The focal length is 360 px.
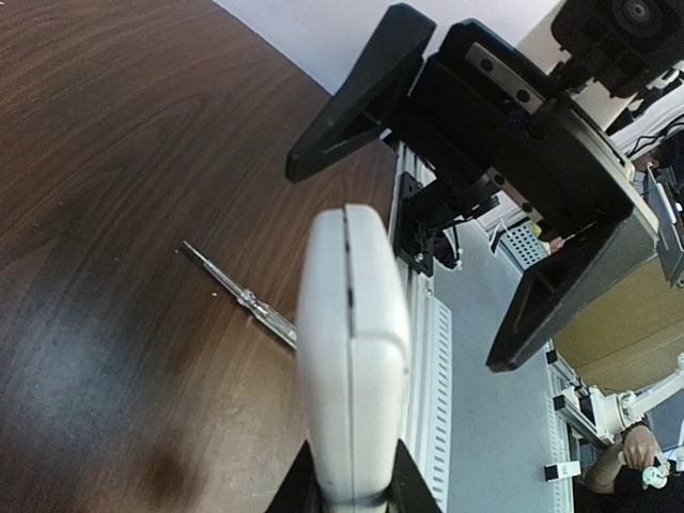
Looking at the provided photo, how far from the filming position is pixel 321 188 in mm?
403

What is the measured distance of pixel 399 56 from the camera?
10.9 centimetres

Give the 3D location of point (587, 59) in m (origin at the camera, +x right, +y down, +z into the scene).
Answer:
(0.074, -0.065, 0.083)

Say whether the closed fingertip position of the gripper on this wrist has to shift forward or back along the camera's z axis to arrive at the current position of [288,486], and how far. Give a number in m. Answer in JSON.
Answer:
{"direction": "back", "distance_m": 0.026}

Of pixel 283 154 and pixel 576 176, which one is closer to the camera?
pixel 576 176

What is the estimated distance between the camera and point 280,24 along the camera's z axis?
1.631ft

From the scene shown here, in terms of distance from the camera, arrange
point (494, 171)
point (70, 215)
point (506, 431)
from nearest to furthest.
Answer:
1. point (494, 171)
2. point (70, 215)
3. point (506, 431)

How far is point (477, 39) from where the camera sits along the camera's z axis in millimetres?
121

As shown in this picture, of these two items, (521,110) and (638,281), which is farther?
(638,281)

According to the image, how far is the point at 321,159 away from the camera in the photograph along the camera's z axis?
0.406 ft

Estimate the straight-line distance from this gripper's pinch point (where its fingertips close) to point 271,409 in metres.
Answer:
0.161

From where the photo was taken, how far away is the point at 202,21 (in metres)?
0.401

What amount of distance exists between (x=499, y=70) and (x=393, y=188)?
0.417 meters

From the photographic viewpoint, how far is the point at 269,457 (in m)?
0.216

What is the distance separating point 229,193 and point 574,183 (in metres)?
0.269

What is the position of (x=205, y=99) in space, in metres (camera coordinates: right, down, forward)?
(-0.156, -0.178, 0.335)

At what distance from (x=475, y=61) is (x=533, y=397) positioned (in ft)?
1.969

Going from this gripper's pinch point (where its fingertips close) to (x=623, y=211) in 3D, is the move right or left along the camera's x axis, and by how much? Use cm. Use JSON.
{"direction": "right", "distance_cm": 10.1}

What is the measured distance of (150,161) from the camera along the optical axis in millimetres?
256

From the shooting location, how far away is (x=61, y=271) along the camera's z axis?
17.3cm

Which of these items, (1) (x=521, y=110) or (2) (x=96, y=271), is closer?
(1) (x=521, y=110)

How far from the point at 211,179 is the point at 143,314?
0.465 feet

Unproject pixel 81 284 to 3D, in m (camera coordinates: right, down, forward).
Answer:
(-0.167, 0.011, 0.180)

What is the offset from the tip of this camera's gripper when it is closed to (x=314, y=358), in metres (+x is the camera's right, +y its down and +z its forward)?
(-0.006, -0.040, -0.045)

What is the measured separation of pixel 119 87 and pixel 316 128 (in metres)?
0.284

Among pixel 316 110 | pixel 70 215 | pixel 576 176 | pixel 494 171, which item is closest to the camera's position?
pixel 576 176

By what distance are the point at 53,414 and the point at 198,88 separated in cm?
33.9
